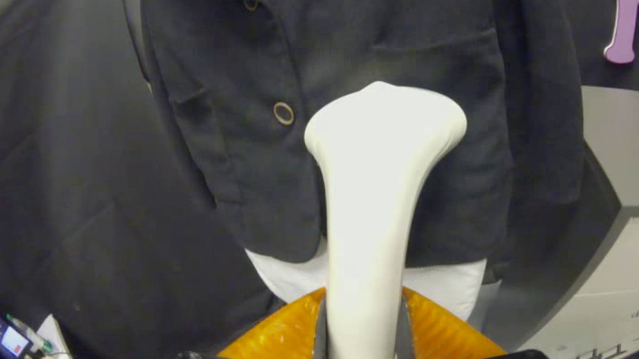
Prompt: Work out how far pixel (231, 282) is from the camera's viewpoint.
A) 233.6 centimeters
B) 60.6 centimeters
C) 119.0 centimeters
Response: C

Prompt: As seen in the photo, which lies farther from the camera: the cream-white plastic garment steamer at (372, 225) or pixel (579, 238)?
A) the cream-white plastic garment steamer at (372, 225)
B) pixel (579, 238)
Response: B

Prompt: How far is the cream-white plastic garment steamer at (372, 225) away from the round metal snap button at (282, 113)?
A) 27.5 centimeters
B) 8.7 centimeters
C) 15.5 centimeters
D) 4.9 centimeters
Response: C

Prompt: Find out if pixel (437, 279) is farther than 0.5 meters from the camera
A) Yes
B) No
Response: B

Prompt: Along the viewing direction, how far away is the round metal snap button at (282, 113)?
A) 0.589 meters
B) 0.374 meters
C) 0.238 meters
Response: C

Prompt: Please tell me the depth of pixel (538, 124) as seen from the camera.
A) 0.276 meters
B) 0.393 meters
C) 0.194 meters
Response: C

